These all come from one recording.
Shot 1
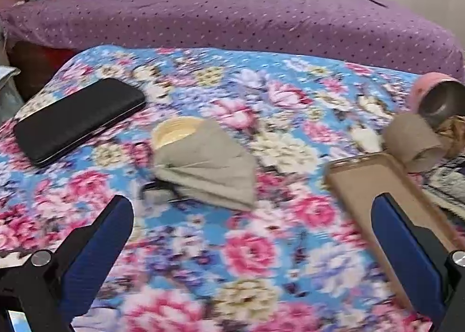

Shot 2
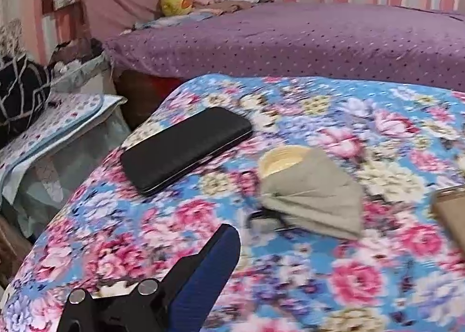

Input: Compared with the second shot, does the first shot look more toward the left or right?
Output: Right
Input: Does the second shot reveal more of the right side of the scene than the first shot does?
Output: No
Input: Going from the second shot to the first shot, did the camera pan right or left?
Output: Right
